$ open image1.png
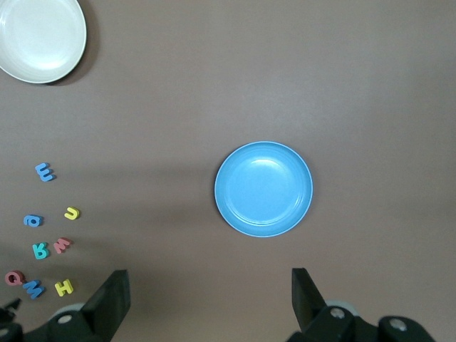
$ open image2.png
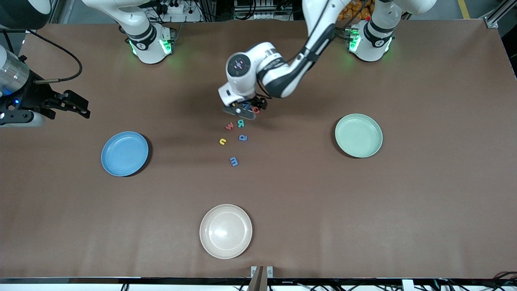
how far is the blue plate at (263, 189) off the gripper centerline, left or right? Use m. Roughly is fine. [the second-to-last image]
0.09m to the right
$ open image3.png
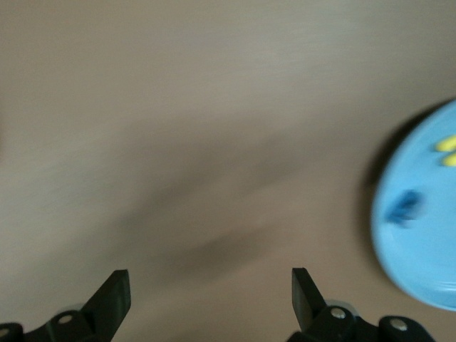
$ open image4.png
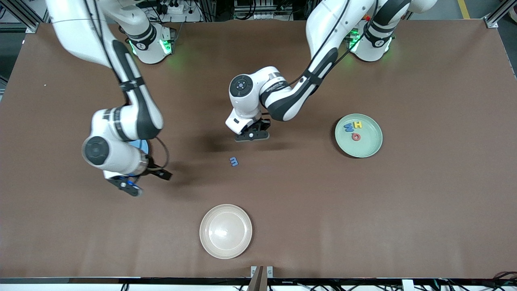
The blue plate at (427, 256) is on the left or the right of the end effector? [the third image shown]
Right
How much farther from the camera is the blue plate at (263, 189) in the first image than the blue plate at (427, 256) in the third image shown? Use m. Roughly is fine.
0.32m
